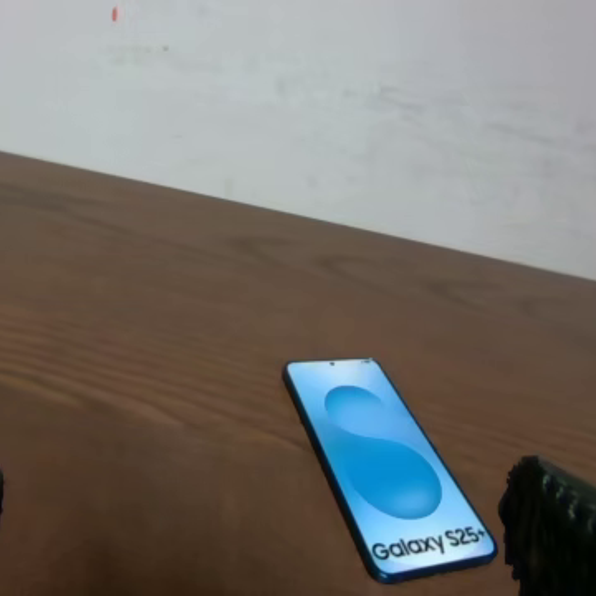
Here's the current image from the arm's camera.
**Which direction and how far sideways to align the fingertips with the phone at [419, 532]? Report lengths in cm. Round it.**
Right 9 cm.

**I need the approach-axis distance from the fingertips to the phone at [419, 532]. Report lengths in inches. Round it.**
Approximately 5 in.

